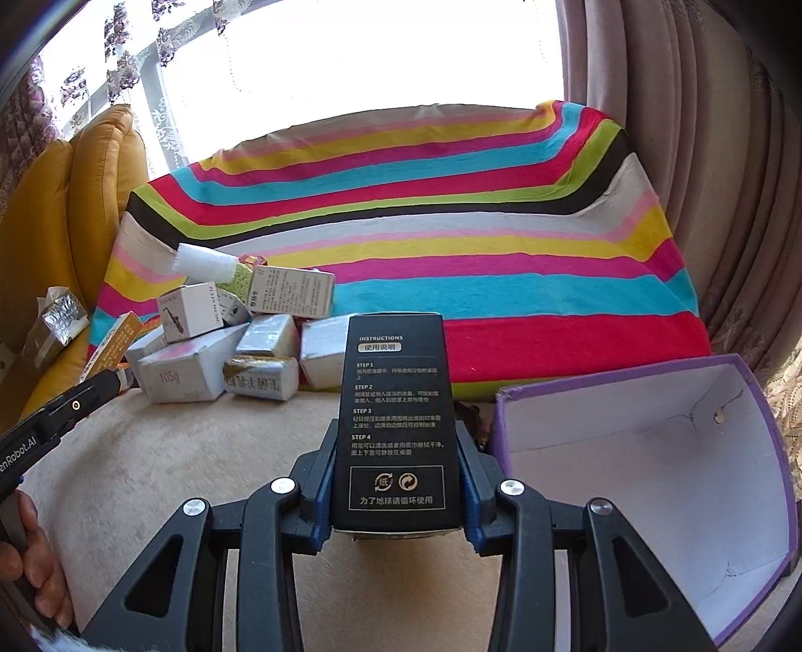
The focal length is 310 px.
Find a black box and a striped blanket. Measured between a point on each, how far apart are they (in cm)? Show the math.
Black box: at (395, 416), depth ≈ 9.6 cm
Striped blanket: at (451, 240), depth ≈ 35.3 cm
Gap across the image ≈ 16.4 cm
Depth gap = 35.3 - 9.6 = 25.7 cm
Distance = √(gap across the image² + depth gap²) = √(16.4² + 25.7²) = 30.5 cm
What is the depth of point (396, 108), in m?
0.519
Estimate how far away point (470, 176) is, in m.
0.486
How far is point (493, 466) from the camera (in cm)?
8.4
